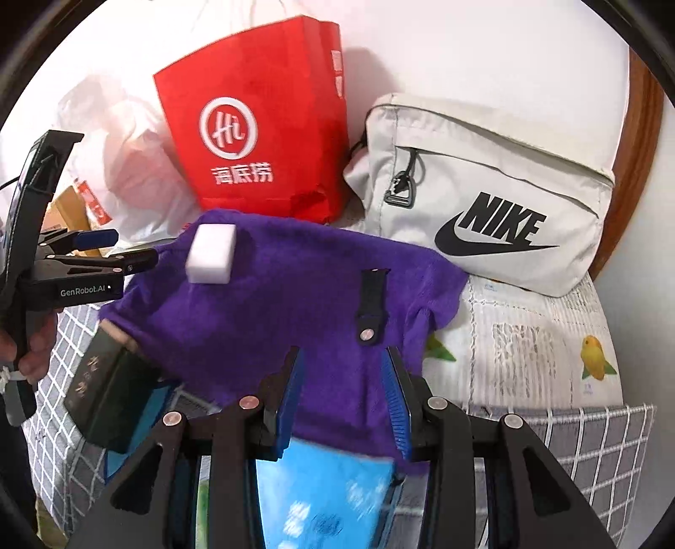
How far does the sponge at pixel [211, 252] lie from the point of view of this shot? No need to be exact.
approx. 0.28 m
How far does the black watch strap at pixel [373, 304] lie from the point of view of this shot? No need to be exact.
approx. 0.26 m
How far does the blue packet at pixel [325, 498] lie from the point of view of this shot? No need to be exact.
approx. 0.11 m
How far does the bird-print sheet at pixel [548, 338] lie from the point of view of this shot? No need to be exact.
approx. 0.22 m
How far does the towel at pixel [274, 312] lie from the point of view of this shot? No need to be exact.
approx. 0.26 m
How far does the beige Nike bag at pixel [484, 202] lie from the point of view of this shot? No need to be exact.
approx. 0.22 m
